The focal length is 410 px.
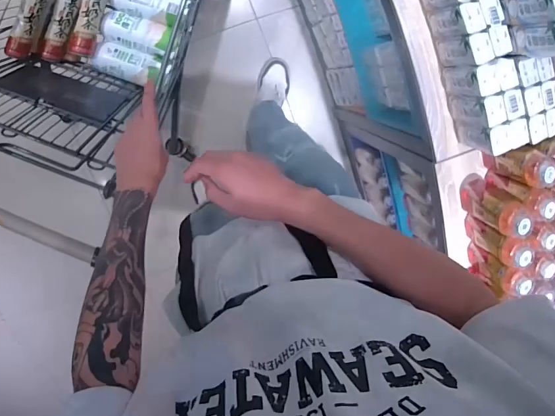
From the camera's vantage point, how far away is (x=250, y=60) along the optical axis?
1.44m

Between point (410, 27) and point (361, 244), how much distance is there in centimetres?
45.1

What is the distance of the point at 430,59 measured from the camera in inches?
27.08

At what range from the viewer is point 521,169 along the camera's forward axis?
63.8 centimetres

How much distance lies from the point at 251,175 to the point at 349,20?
734 mm

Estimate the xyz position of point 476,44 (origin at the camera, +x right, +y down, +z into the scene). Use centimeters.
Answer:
(33.3, -26.1, 56.6)

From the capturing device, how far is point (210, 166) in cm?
52.9

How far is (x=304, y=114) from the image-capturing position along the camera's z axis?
5.051ft

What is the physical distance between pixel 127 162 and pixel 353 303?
14.05 inches

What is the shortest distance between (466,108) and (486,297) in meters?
0.38

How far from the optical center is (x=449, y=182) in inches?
30.30

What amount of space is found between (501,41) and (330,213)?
436 mm

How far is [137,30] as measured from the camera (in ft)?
2.79

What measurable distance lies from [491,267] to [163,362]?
2.171 feet

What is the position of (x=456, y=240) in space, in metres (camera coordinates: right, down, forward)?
(0.387, 0.070, 0.812)

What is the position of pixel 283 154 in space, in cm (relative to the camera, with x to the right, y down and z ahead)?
(1.4, -11.1, 84.4)

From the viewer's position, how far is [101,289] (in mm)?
409

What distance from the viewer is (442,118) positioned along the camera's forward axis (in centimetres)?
72.2
